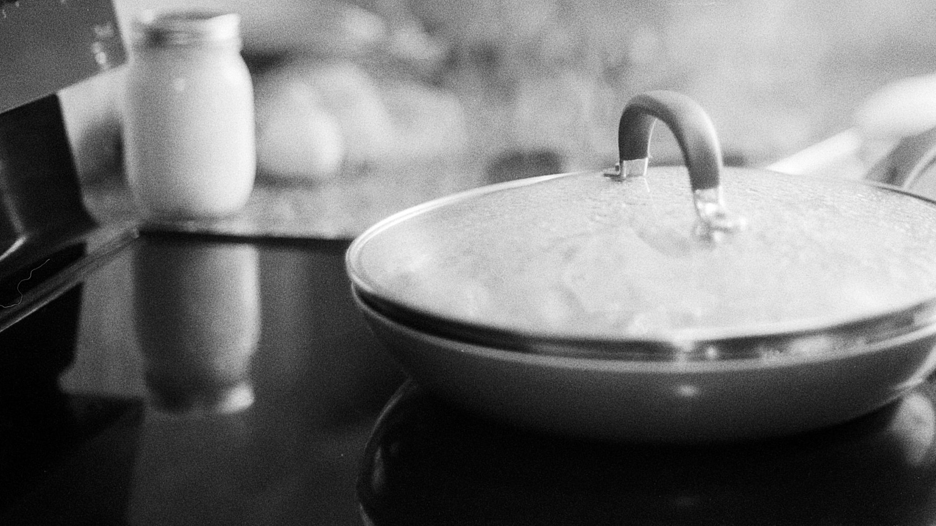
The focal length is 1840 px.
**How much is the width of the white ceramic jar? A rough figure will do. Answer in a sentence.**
The breadth of the white ceramic jar is about 0.1 m.

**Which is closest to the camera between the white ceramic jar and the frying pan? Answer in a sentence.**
Comparing how far the white ceramic jar and the frying pan are from the camera, the nearer is the frying pan.

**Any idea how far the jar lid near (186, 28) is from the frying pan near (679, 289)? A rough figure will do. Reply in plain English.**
Straight-line distance, the jar lid near (186, 28) to the frying pan near (679, 289): 0.7 m.

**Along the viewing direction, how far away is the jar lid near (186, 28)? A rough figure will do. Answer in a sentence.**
The jar lid near (186, 28) has a depth from the camera of 1.4 m.

